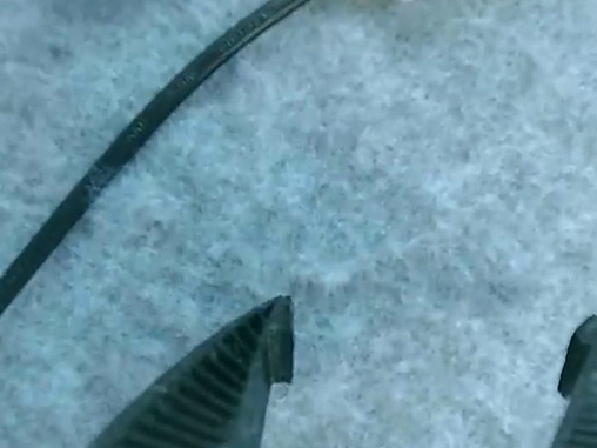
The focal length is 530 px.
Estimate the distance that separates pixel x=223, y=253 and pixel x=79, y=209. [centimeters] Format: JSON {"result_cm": 3.4}
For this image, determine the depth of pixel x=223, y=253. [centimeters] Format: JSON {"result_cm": 12.6}
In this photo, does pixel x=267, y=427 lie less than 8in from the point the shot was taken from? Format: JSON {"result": true}
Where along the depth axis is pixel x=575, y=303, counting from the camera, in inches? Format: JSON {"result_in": 4.9}
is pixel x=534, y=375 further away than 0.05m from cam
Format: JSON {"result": true}
